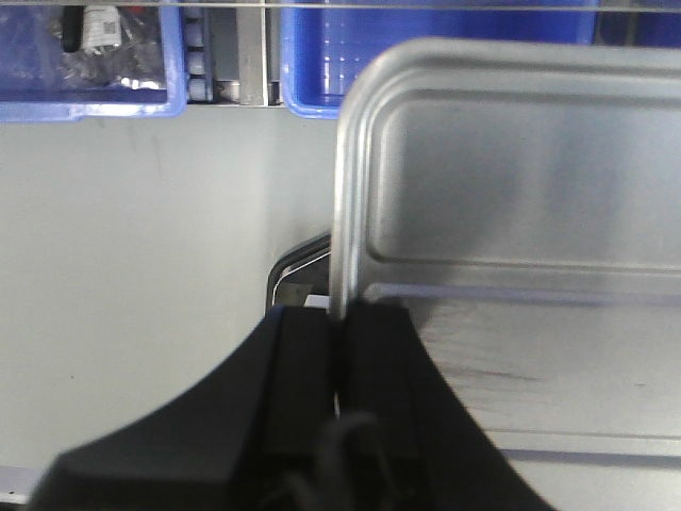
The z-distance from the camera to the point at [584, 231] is 110 millimetres.
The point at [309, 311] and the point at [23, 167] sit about 1044 millimetres from each other.
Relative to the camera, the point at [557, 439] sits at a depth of 136 millimetres.
